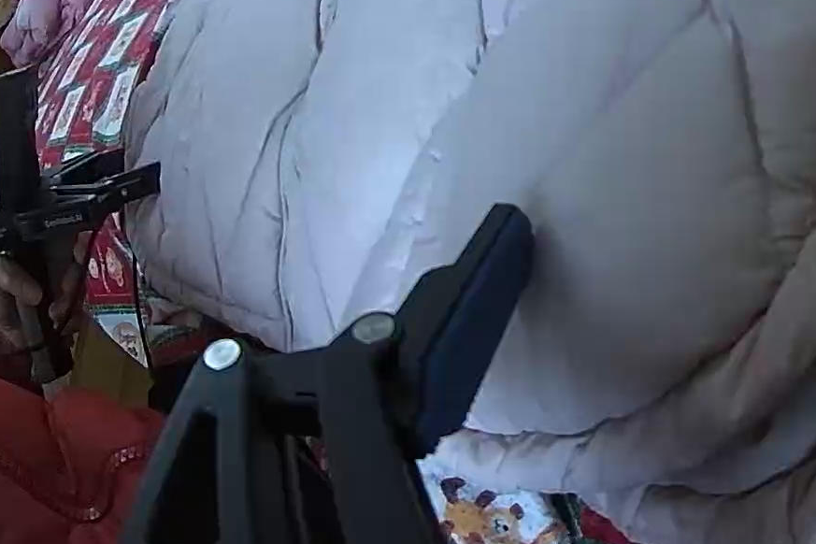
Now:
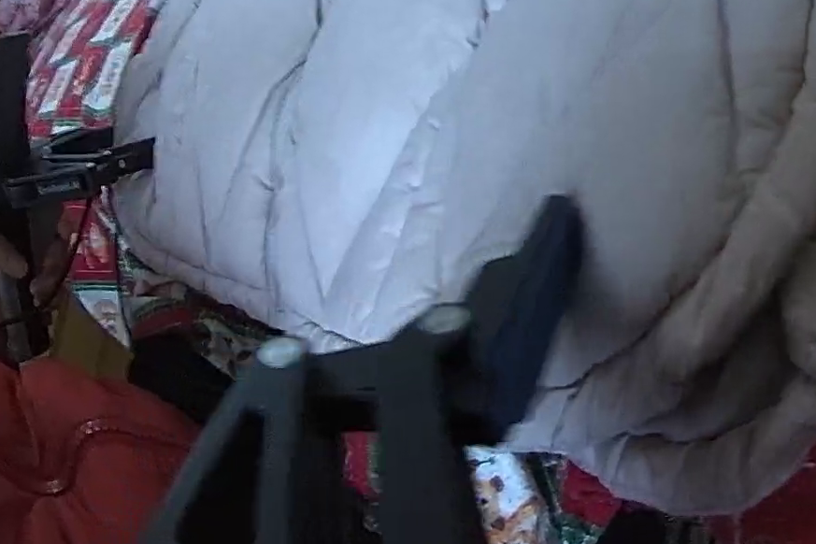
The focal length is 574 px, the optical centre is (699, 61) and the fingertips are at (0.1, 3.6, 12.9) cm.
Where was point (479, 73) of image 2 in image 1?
[480, 102]
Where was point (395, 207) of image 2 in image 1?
[401, 241]
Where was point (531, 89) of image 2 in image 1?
[534, 120]
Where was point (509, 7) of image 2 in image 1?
[509, 32]
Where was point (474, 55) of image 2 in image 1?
[474, 83]
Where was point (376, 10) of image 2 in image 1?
[375, 35]
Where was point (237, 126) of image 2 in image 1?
[243, 156]
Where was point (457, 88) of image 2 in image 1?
[457, 118]
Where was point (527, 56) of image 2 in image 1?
[529, 85]
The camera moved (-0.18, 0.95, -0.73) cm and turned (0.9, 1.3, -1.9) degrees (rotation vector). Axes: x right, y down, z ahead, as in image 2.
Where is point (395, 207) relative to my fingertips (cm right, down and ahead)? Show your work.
In image 1: (401, 241)
Lens distortion: too large to triangulate
Depth by eye ≈ 15.8 cm
Right of the camera ≈ -9.5 cm
Down from the camera ≈ 4.6 cm
Offset = (right, down, depth) - fingertips = (-9.5, 4.6, 15.8) - (0.1, 3.6, 12.9) = (-9.6, 1.0, 2.9) cm
Would the fingertips close on that exact spot? no
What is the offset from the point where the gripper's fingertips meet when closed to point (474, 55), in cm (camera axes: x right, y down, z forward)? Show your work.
In image 1: (474, 83)
Lens distortion: small
With the camera's turn undone = (474, 83) rotated by (-0.9, -1.3, 1.9) degrees = (458, 85)
Parallax in y = 85 - 55 = 30 px
Pixels from centre = 85 - 61 = 24 px
Depth = (focal length * move down - pixels from centre * move ahead) / parallax = (574 * 0.95 - 24 * (-0.73)) / 30 = (545.3 - (-17.52)) / 30 = 562.82 / 30 = 18.8 cm
Right of the camera ≈ -7.8 cm
Down from the camera ≈ -0.2 cm
Offset = (right, down, depth) - fingertips = (-7.8, -0.2, 18.8) - (0.1, 3.6, 12.9) = (-7.9, -3.8, 5.9) cm
Would the fingertips close on that exact spot? no
